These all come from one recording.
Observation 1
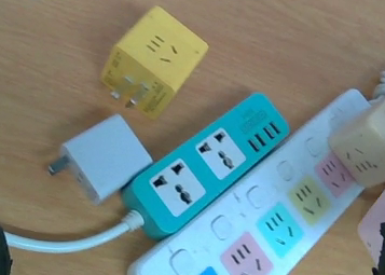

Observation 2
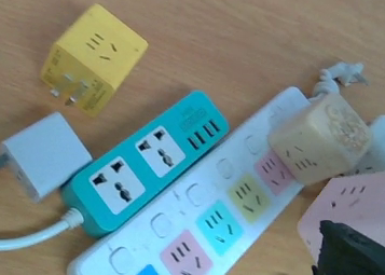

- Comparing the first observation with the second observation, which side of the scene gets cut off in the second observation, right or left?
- left
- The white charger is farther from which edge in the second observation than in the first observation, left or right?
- right
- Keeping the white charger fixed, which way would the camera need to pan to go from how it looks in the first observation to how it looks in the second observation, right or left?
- right
